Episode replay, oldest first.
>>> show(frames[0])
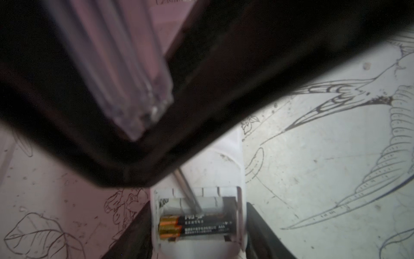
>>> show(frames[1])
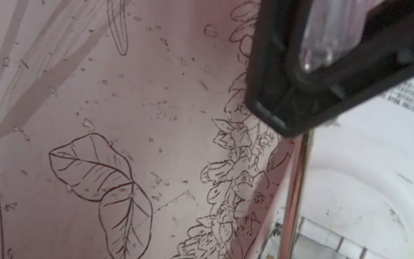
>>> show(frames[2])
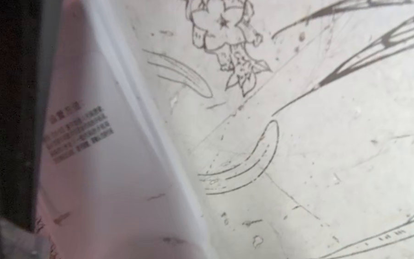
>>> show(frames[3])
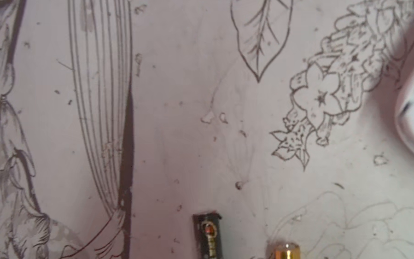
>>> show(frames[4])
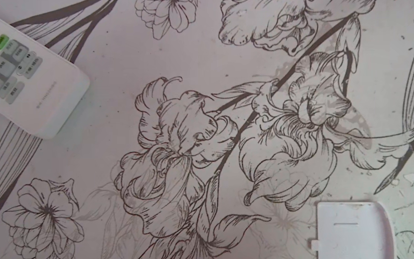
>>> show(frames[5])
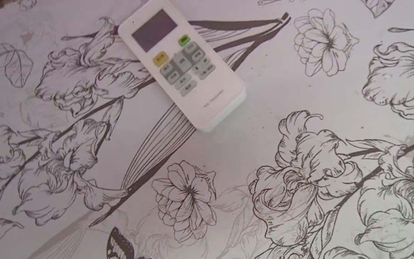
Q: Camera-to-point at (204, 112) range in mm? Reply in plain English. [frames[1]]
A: Estimated at 148 mm.
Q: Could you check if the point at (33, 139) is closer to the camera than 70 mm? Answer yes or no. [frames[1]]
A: no
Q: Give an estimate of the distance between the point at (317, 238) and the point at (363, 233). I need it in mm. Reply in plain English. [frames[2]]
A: Just about 17 mm.
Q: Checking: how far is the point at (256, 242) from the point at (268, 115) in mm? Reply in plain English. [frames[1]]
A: Estimated: 74 mm.
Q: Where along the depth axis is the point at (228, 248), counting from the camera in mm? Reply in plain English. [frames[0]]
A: Its depth is about 80 mm.
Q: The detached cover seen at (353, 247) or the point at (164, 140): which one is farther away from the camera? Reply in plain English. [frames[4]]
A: The point at (164, 140) is further.
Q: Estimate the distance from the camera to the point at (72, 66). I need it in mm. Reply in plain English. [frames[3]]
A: The camera is 170 mm from the point at (72, 66).
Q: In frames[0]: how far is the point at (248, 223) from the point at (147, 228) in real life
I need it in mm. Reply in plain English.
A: Roughly 54 mm.
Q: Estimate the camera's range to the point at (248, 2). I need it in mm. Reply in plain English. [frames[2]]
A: Around 116 mm.
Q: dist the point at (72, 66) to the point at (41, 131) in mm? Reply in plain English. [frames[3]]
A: Best guess: 35 mm.
